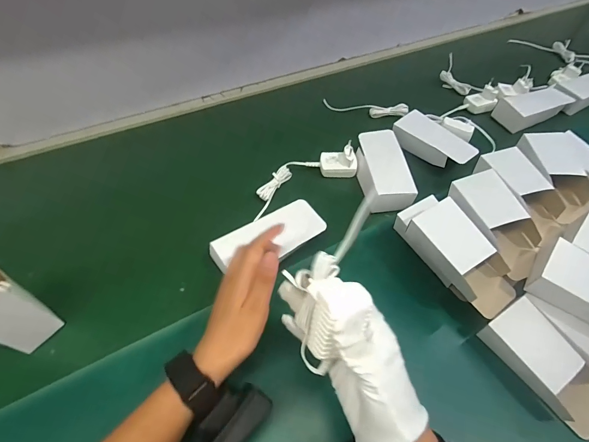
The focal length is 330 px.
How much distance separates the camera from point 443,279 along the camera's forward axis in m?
0.432

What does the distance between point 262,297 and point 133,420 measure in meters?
0.136

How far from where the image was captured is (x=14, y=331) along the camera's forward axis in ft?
1.214

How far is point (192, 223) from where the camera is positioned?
57.8cm

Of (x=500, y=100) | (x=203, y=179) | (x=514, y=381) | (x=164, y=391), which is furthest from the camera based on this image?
(x=500, y=100)

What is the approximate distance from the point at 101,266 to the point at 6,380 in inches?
6.25

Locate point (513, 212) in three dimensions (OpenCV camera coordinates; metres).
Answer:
(0.278, -0.011, 0.395)

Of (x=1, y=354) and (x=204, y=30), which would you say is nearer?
(x=1, y=354)

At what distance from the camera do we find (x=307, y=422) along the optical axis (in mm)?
364

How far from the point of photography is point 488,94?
65.2cm

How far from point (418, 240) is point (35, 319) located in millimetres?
445

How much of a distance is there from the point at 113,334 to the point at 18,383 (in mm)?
107

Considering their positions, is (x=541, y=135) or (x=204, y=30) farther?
(x=204, y=30)

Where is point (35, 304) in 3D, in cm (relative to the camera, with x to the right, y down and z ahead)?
(-27.5, 8.9, 38.2)

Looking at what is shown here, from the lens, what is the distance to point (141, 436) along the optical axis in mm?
270

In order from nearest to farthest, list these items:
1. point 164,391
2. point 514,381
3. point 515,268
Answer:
point 164,391
point 514,381
point 515,268

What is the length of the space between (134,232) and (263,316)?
1.040 feet

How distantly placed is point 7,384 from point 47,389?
79mm

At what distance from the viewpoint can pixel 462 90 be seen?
70.5 cm

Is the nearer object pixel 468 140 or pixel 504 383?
pixel 504 383

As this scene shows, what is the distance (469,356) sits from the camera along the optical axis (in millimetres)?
388

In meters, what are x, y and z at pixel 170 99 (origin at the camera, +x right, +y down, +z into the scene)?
(-0.249, -0.250, 0.703)

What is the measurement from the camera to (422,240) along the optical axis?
39.9 cm
